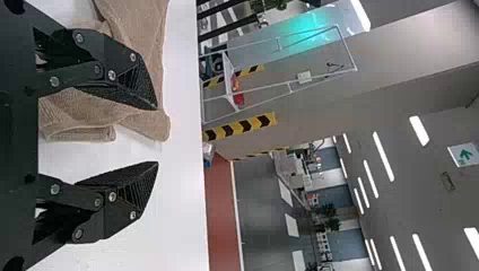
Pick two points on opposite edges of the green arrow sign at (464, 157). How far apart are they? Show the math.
Real size ≈ 21.7 cm
Opposite edges: (462, 144), (466, 165)
Size in pixels = sqrt((466 - 462)^2 + (165 - 144)^2) = 21 px
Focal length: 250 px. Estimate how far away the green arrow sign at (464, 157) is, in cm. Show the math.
Distance from the camera = focal length * real size / size in pixels = 250 * 21.7 / 21 = 258.3 cm
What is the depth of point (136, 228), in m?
0.334
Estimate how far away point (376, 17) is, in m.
4.328
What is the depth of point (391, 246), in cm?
750.4
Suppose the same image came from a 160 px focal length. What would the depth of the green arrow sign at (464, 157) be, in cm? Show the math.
Distance from the camera = focal length * real size / size in pixels = 160 * 21.7 / 21 = 165.3 cm
